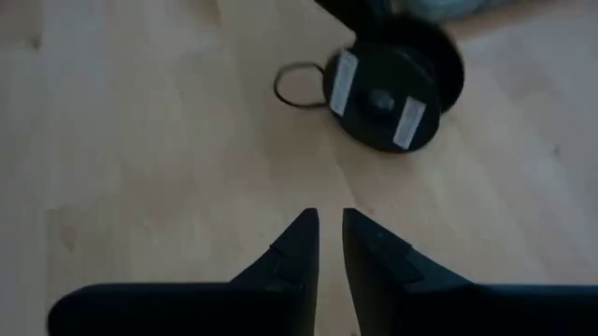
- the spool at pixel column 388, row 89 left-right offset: 3.4 centimeters right
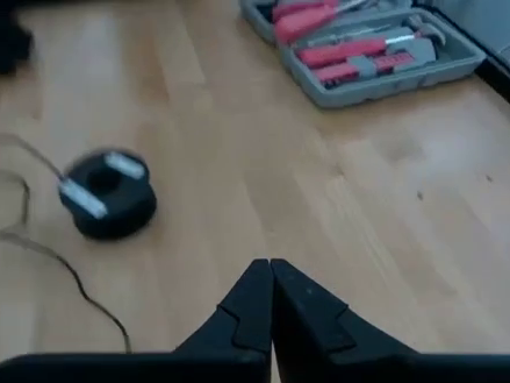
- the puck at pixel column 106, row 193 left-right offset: 10.4 centimeters left
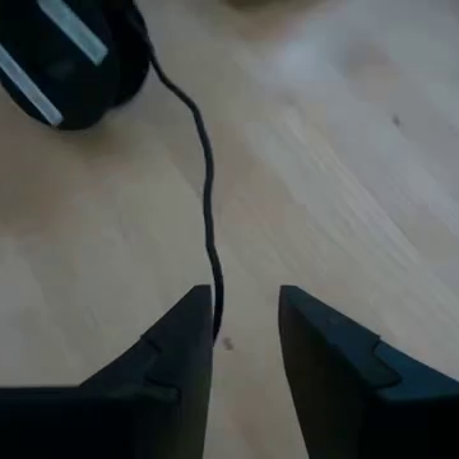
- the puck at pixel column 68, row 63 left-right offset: 7.0 centimeters left
